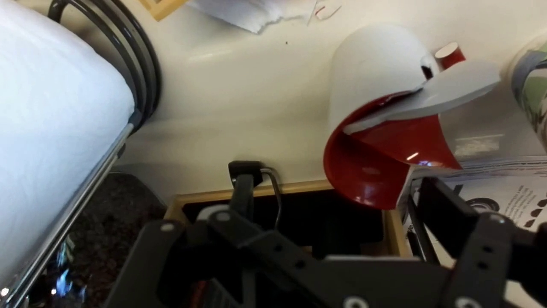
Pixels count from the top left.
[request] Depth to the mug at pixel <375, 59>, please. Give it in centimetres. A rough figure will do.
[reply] 19 cm
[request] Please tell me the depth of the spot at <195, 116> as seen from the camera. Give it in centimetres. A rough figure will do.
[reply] 31 cm
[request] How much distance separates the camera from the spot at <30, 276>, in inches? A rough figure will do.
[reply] 7 in
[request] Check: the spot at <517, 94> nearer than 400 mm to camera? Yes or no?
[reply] yes
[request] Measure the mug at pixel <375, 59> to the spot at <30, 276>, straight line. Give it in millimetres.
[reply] 226 mm
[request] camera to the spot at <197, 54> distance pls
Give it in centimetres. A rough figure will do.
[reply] 26 cm
